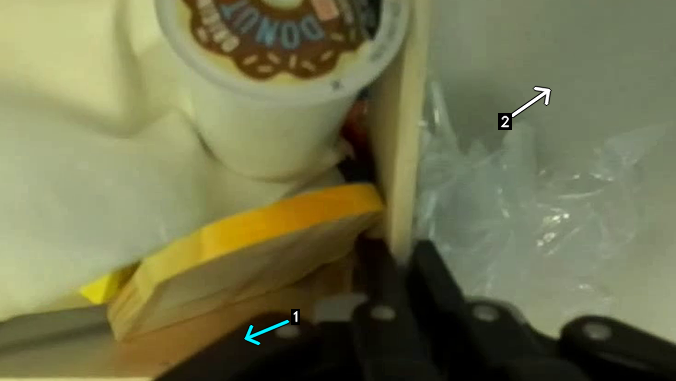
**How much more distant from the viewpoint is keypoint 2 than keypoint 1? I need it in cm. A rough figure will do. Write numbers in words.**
Twenty centimetres.

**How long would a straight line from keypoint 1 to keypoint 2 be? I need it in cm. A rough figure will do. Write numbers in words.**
Twenty-three centimetres.

